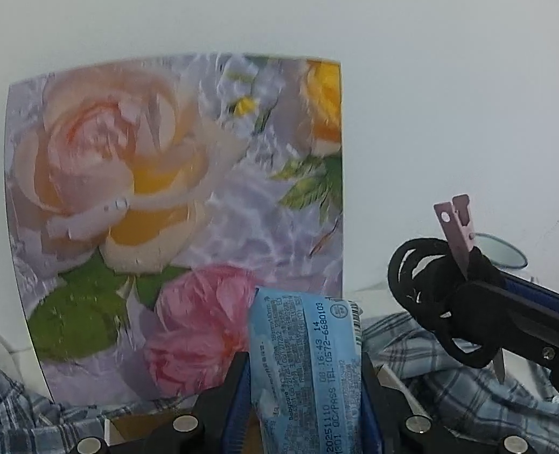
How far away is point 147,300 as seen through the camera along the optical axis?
25.3cm

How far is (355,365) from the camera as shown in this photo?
0.091m

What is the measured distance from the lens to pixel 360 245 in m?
0.437

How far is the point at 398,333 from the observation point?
1.101ft

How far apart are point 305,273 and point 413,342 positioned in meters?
0.136

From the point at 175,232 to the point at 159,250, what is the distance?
0.066 ft

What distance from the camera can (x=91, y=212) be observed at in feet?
0.765

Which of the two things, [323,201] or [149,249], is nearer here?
[149,249]

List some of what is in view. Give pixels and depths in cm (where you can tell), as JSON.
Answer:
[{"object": "ties", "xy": [426, 279]}, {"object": "light blue tissue pack", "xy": [310, 397], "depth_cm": 8.6}]

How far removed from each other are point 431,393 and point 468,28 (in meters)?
0.485

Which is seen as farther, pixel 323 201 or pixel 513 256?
pixel 513 256

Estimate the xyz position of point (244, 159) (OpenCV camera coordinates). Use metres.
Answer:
(-0.029, -0.055, 0.265)

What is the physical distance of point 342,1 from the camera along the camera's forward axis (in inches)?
11.86

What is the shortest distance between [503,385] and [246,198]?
0.302 meters

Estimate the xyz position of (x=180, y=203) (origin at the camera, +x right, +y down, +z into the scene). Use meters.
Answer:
(-0.078, -0.020, 0.254)

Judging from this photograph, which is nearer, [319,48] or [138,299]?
[138,299]

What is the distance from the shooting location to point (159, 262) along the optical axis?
0.254 meters

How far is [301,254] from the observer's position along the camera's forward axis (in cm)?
28.8
